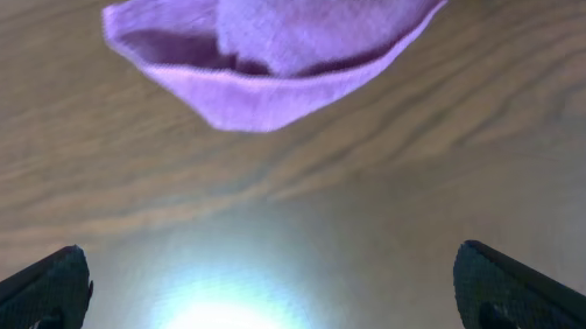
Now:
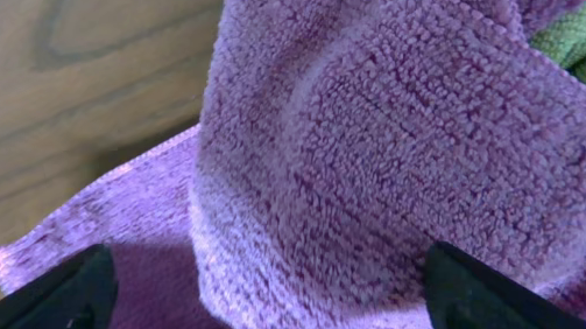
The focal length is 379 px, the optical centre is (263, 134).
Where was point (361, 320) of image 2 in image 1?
[298, 28]
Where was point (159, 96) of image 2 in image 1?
out of view
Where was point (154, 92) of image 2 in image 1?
out of view
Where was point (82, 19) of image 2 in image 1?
out of view
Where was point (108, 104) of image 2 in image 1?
out of view
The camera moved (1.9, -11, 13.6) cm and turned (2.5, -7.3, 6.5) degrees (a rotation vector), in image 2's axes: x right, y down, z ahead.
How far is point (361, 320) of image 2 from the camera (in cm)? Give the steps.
In image 1: (298, 28)
Lens distortion: small
With the camera's turn undone = (298, 28) rotated by (-2.5, 7.3, -6.5) degrees = (335, 38)
Disparity in y = 38 - 320 = -282 px
Pixels from centre = 38 - 134 = -96 px
Depth = (focal length * move down - pixels from centre * move ahead) / disparity = (379 * (-11) - (-96) * 13.6) / (-282) = (-4169 - (-1305.6)) / (-282) = -2863.4 / (-282) = 10.2 cm
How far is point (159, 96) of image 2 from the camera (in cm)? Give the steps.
In image 1: out of view, so can't triangulate
Depth by eye: about 17.9 cm
